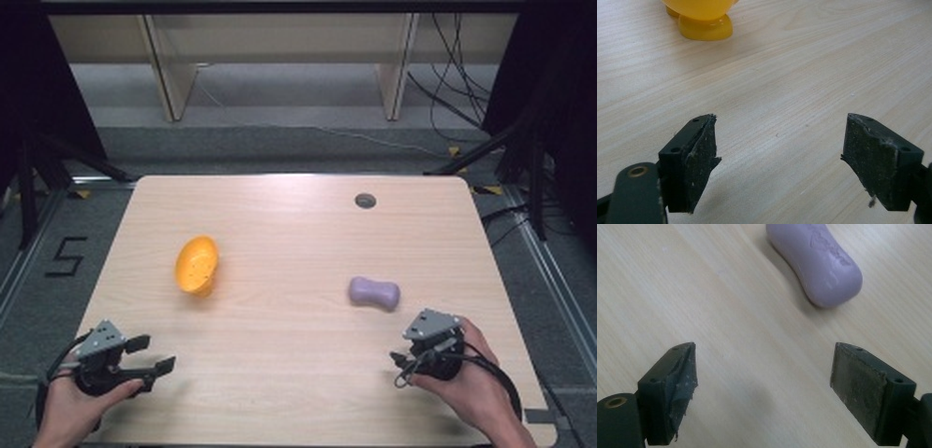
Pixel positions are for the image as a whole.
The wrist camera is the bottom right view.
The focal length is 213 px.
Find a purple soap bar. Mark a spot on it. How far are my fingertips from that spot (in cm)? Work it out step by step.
Where the fingertips would meet: pixel (760, 353), depth ~ 11.2 cm
Purple soap bar: pixel (816, 261), depth ~ 16.6 cm
Forward = object depth - fingertip depth = 16.6 - 11.2 = 5.4 cm
Right of the fingertips ~ 4.8 cm
Down from the fingertips ~ -6.9 cm
Straight-line distance = sqrt(forward**2 + right**2 + down**2) = sqrt(5.4**2 + 4.8**2 + (-6.9)**2) = 10.0 cm
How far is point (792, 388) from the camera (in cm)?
14.7
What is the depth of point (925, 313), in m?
0.203
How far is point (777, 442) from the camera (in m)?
0.135
